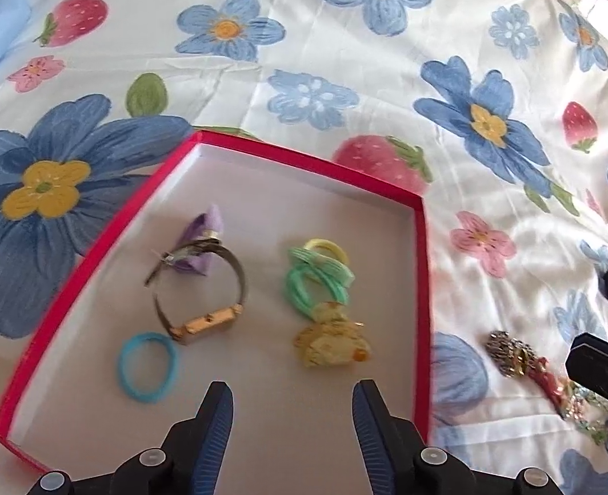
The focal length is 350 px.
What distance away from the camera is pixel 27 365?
0.438ft

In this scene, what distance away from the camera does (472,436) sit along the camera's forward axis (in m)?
0.181

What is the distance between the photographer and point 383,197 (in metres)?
0.316

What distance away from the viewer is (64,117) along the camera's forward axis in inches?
11.65

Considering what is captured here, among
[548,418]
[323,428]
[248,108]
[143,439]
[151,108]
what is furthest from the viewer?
[248,108]

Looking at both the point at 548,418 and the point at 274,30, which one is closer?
the point at 548,418

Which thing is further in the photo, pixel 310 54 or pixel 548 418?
pixel 310 54

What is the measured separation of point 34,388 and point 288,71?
1.441ft

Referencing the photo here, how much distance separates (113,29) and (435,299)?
52.7cm

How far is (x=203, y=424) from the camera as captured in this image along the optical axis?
0.084 metres

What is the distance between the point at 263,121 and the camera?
37.8 cm

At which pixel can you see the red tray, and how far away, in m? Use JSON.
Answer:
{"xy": [423, 309], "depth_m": 0.223}

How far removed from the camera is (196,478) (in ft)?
0.213

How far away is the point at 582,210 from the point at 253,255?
605mm

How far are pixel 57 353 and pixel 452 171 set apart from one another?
42.4 cm

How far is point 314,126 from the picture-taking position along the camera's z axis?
397mm

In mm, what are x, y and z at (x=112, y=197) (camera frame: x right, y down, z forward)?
(-149, -44, 247)

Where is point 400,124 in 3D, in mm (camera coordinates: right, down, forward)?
(124, -162, 426)

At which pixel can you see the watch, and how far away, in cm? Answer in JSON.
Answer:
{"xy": [206, 303], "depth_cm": 21.4}
